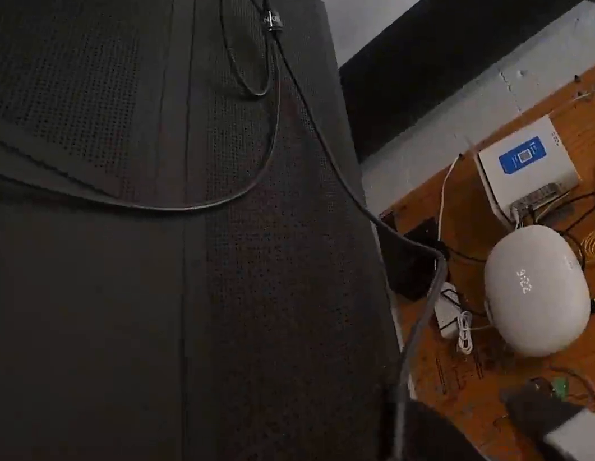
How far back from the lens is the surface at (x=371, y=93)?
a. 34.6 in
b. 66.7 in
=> b. 66.7 in
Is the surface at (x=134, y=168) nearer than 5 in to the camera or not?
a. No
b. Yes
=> a. No
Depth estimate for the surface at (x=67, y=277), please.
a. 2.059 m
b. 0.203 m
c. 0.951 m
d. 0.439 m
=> b. 0.203 m
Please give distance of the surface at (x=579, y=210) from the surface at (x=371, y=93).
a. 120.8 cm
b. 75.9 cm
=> b. 75.9 cm
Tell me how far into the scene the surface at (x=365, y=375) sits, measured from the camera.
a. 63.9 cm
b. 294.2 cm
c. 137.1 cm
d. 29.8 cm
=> d. 29.8 cm
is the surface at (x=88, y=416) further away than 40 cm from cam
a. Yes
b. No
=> b. No
